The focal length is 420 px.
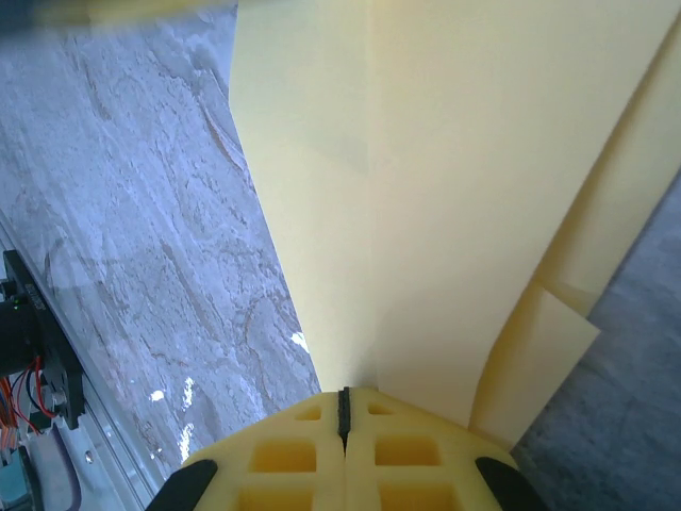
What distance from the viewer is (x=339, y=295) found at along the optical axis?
92 mm

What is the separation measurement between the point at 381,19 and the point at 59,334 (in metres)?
0.35

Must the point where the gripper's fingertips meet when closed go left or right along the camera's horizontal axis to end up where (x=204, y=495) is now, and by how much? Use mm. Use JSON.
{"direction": "left", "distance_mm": 19}

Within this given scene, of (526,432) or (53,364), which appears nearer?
(526,432)

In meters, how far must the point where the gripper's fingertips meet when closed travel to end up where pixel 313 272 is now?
0.03

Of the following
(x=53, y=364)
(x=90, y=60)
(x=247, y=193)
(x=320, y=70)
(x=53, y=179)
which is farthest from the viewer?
(x=53, y=364)

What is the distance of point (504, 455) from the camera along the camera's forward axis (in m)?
0.06

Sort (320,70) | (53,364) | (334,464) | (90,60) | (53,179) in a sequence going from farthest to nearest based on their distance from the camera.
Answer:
(53,364) > (53,179) > (90,60) > (320,70) > (334,464)

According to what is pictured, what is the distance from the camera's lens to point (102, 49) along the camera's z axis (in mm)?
161

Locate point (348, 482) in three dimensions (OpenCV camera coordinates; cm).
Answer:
(0.1, 3.1, 5.7)

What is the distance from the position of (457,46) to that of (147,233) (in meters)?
0.14

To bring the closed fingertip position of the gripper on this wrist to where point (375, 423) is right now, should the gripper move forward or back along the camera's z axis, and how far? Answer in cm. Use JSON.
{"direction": "back", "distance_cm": 1.9}

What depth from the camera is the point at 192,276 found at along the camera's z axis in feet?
0.47

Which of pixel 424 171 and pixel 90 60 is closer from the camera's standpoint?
pixel 424 171

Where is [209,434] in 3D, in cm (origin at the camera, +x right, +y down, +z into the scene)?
(-5.1, 6.9, 15.9)

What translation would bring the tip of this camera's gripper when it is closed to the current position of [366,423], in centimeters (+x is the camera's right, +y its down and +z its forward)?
(0.3, -0.5, -1.9)

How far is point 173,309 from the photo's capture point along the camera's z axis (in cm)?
15.9

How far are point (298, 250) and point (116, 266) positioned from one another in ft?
0.46

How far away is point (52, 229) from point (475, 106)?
0.31m

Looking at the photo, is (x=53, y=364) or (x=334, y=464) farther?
(x=53, y=364)

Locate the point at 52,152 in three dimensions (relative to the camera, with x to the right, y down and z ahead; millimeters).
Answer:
(-171, -61, 242)

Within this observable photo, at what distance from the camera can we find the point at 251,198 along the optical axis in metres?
0.11

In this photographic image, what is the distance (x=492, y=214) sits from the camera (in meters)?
0.06

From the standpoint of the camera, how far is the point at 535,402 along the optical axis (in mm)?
65

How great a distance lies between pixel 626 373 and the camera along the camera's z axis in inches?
2.20

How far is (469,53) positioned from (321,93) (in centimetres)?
3.3

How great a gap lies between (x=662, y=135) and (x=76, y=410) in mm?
384
